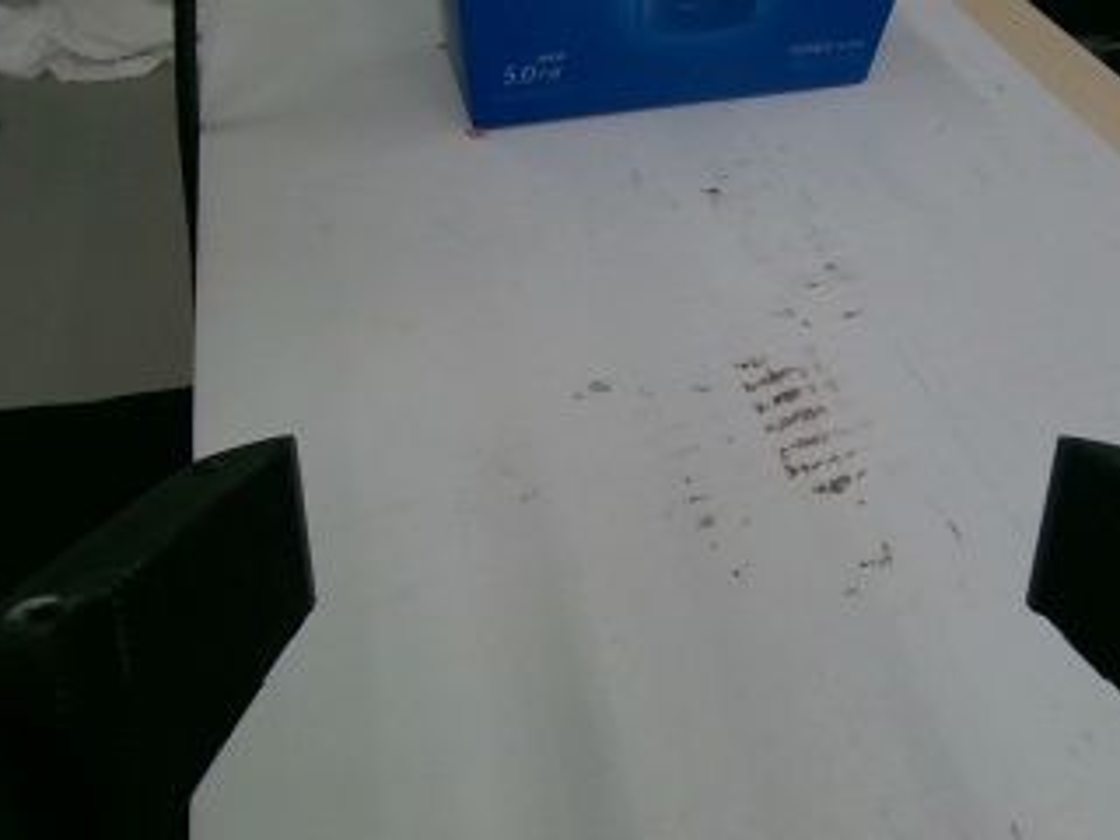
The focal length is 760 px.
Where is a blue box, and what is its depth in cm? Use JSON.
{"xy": [558, 61], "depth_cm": 39.9}
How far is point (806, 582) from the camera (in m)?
0.275
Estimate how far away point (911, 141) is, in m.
0.432
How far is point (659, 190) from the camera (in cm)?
39.8
